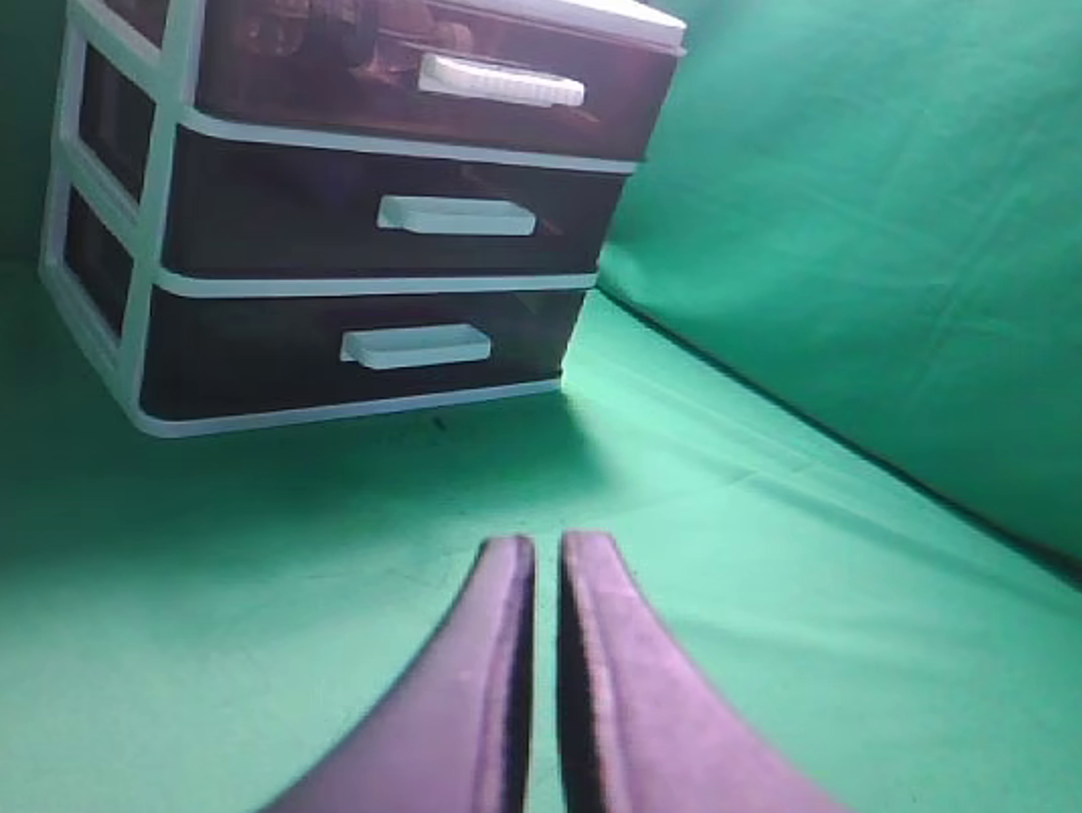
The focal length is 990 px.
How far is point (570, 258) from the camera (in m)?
0.71
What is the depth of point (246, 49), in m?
0.49
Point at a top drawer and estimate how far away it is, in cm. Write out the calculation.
Location: (302, 47)
Edges: (415, 136), (445, 5)
Apparent size = √((445 - 415)² + (136 - 5)²) = 134 px
Actual size ≈ 7.3 cm
Distance = focal length · actual size / apparent size = 990 · 7.3 / 134 = 53.9 cm
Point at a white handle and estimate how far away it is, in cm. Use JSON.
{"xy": [442, 76], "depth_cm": 55.1}
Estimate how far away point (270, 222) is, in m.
0.55
